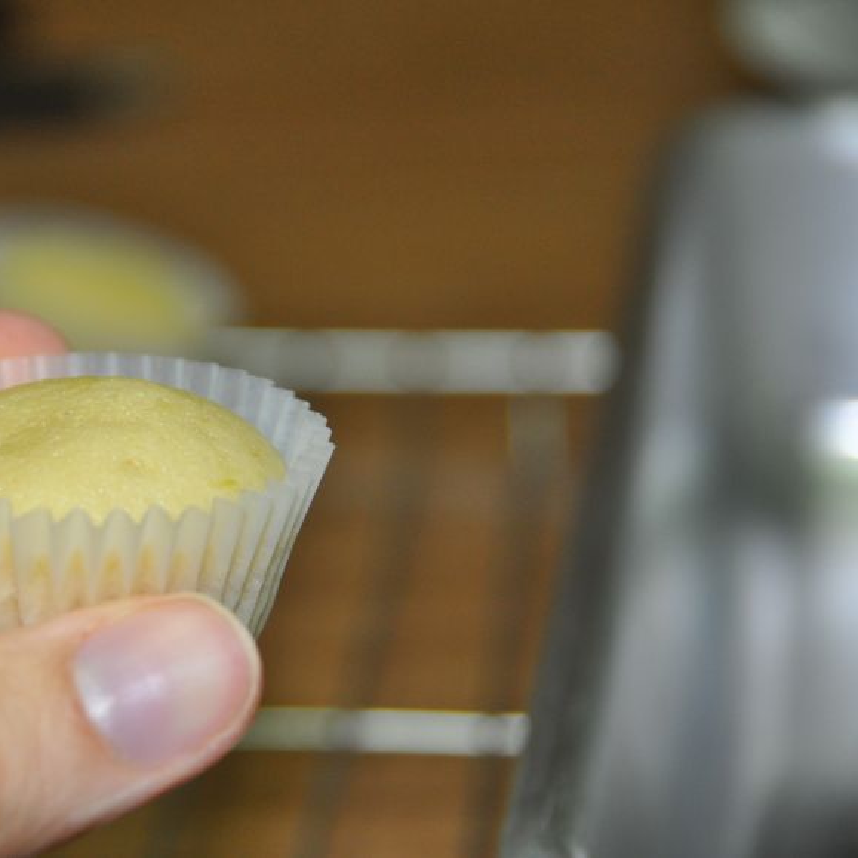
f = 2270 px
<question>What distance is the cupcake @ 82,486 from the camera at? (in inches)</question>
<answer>Approximately 7.8 inches</answer>
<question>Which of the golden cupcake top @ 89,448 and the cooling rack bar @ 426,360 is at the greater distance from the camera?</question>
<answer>The cooling rack bar</answer>
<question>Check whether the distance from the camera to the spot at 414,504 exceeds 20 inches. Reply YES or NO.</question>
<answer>NO</answer>
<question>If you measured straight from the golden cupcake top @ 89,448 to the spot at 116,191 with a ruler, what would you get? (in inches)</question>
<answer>Approximately 11.5 inches</answer>
